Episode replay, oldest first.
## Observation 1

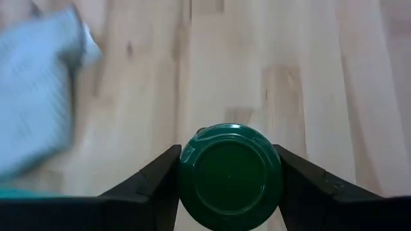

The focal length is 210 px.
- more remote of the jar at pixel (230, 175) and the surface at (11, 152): the surface at (11, 152)
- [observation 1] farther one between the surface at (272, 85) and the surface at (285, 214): the surface at (272, 85)
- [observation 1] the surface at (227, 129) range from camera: 89 mm
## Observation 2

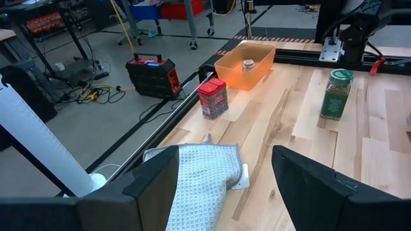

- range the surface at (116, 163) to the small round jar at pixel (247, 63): 1485 mm
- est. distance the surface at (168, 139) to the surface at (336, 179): 466 mm
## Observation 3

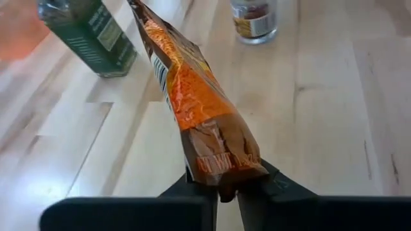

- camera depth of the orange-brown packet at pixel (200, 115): 69 mm
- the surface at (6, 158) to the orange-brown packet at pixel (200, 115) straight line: 262 mm
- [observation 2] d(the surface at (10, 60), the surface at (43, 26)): 3076 mm
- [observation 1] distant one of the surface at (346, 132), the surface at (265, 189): the surface at (346, 132)
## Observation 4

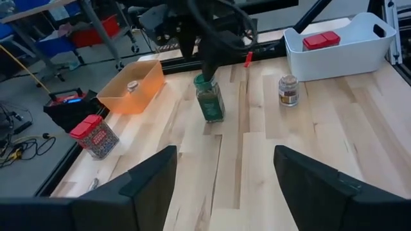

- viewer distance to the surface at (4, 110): 2889 mm
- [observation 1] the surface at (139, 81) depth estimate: 269 mm
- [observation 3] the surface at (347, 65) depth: 162 mm
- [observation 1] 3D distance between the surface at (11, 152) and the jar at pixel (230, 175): 294 mm
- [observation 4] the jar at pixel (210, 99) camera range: 429 mm
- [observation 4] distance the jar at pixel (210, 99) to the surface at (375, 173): 298 mm
